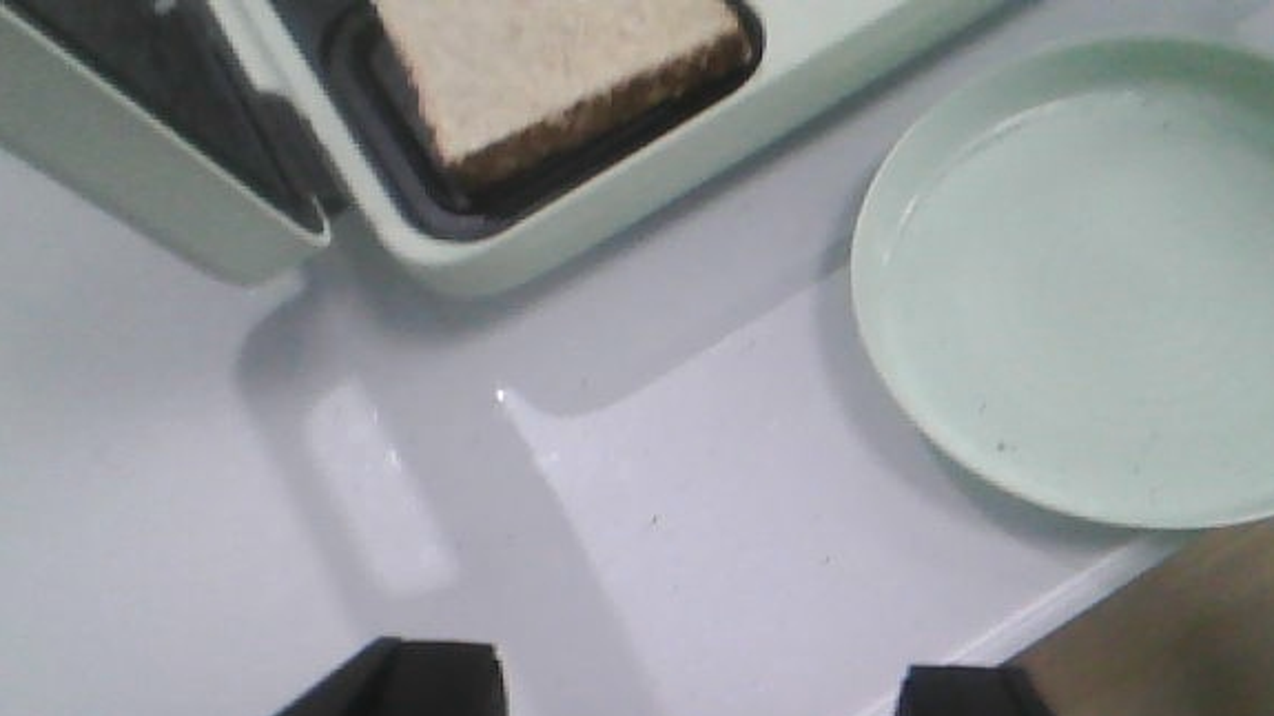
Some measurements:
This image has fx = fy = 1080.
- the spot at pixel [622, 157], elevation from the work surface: 0.057 m
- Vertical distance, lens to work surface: 0.345 m
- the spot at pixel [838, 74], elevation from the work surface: 0.040 m
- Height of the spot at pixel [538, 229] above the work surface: 0.052 m
